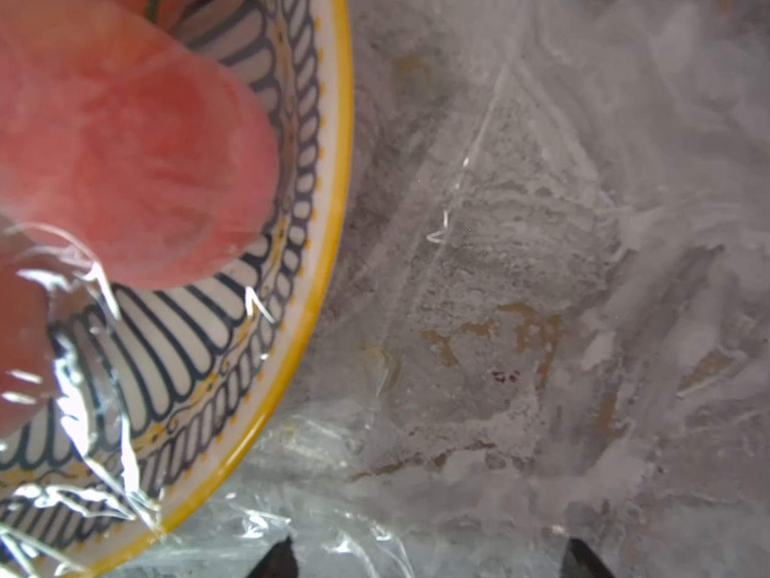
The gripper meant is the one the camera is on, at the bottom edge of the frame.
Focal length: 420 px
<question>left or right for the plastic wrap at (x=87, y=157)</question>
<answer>left</answer>
